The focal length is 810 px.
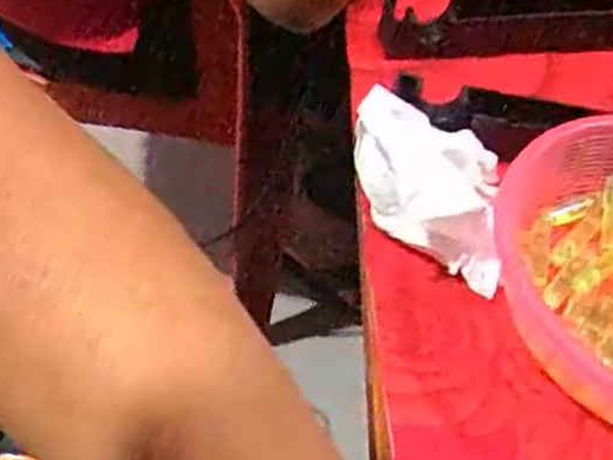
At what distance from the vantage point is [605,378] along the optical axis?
315 millimetres

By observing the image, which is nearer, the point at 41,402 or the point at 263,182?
the point at 41,402

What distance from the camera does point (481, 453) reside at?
1.090 ft

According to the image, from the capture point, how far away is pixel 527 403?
344 millimetres

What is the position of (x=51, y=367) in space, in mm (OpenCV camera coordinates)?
(-58, 31, 188)

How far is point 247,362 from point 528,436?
0.190 meters

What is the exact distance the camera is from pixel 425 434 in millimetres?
337

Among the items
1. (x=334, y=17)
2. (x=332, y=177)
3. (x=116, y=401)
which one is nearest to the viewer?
(x=116, y=401)

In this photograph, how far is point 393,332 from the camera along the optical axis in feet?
1.184

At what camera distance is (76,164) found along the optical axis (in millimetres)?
211

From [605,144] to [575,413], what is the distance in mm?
140

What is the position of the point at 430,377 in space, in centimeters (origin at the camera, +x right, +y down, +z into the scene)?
(5.4, 6.4, 35.1)

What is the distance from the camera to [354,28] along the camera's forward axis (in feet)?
1.569

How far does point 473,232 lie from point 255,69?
0.265 m

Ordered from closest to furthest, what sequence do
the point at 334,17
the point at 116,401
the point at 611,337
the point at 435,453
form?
the point at 116,401 → the point at 435,453 → the point at 611,337 → the point at 334,17

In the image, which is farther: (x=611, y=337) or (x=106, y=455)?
(x=611, y=337)

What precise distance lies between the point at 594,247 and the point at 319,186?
0.315m

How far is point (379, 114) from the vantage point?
365 mm

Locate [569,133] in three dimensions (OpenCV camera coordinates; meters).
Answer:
(0.128, -0.047, 0.393)

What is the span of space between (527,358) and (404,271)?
0.225 feet

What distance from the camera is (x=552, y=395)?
1.140 ft

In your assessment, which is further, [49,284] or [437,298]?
[437,298]

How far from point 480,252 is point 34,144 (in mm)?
223
